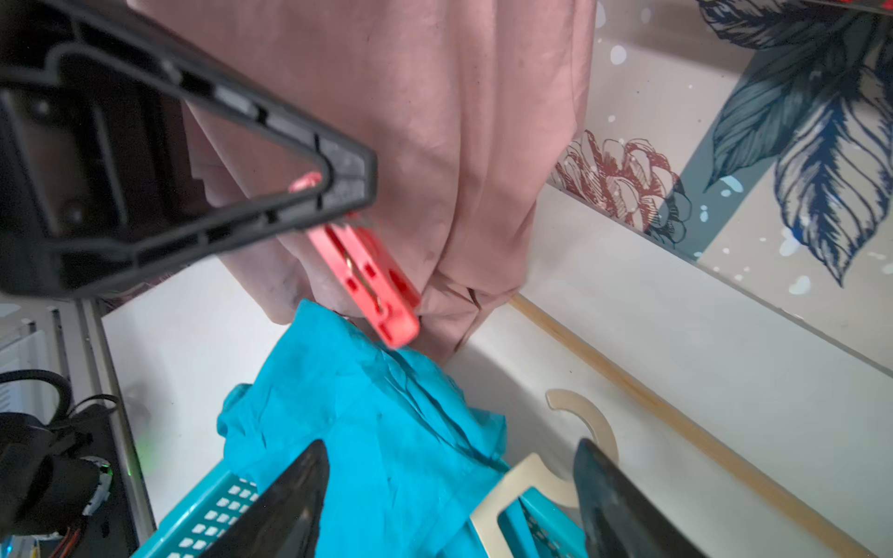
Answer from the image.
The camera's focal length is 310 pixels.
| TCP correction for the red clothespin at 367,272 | left: 25 millimeters, up: 46 millimeters |
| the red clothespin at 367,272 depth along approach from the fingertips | 22 millimeters |
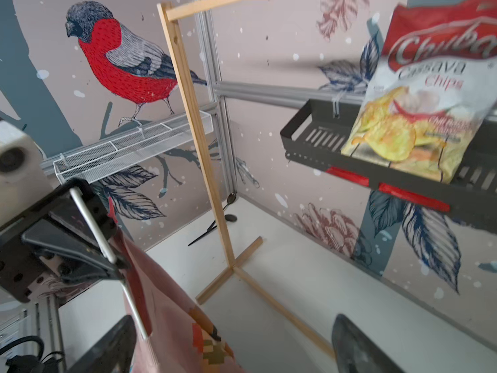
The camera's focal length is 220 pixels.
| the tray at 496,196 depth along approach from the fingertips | 169 millimeters |
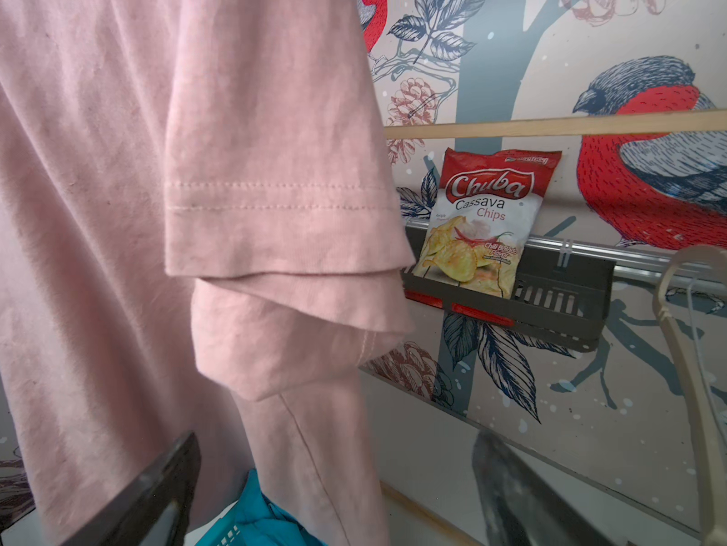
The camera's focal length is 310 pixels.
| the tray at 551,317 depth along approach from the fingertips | 283 millimeters |
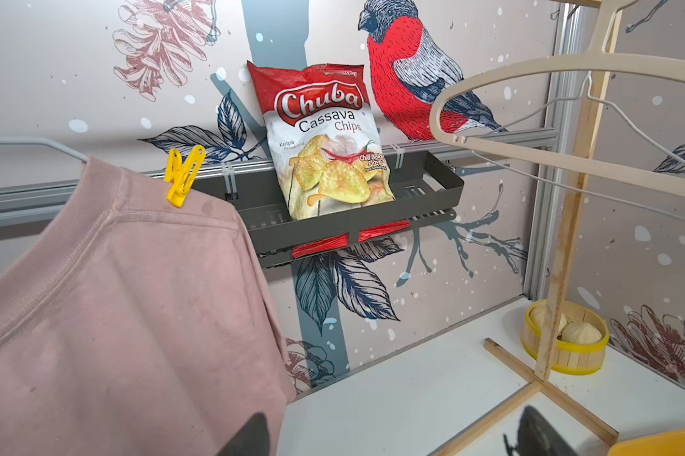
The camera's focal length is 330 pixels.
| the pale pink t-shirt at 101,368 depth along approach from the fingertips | 79 millimeters |
